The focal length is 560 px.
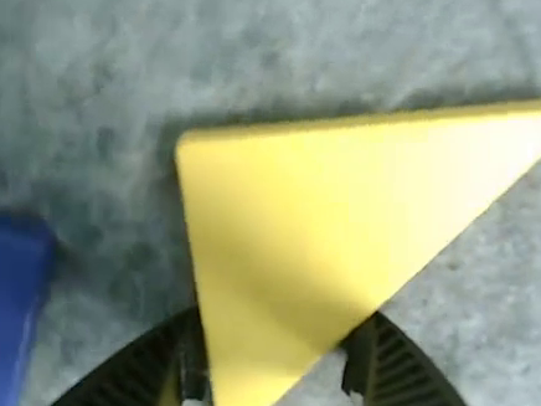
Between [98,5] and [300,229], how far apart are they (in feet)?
0.17

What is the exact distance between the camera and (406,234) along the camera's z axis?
0.10 meters

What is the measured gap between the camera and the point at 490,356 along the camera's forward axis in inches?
4.80

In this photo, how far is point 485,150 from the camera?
9.9 cm

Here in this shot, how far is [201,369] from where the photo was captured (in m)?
0.12

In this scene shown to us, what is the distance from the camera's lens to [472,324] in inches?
4.69

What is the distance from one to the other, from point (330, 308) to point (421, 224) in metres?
0.02

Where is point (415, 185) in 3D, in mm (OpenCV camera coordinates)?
(26, -3, 101)

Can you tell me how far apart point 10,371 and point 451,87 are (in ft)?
0.33

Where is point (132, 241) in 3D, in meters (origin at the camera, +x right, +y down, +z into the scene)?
(-0.028, 0.008, 0.111)

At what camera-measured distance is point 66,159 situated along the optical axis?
0.10 meters

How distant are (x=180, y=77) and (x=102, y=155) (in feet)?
0.07

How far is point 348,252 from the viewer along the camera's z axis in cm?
10.6

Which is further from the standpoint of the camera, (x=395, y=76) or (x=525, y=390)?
(x=525, y=390)

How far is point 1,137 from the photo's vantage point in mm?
104

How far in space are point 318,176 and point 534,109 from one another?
0.04 metres

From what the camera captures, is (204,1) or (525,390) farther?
(525,390)

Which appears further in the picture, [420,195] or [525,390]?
[525,390]

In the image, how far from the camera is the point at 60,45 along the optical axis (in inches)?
3.87

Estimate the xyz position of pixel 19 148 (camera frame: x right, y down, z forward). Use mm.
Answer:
(-47, -10, 104)

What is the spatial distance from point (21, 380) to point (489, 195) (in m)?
0.10
